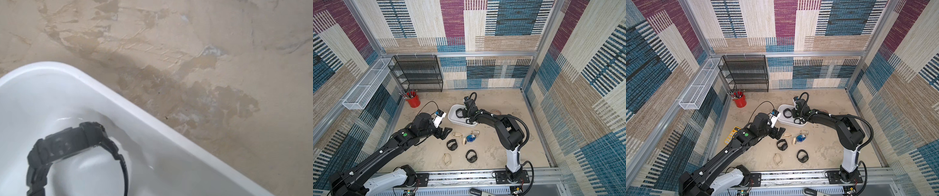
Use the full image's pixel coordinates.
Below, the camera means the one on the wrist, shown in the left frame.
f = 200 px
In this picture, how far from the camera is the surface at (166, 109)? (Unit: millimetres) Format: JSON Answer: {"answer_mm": 195}
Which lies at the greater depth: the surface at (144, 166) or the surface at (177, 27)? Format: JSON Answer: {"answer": "surface at (177, 27)"}
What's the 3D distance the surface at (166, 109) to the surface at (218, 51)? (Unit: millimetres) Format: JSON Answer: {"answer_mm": 78}
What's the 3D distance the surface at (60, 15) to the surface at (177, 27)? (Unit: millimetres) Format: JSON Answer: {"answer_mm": 140}
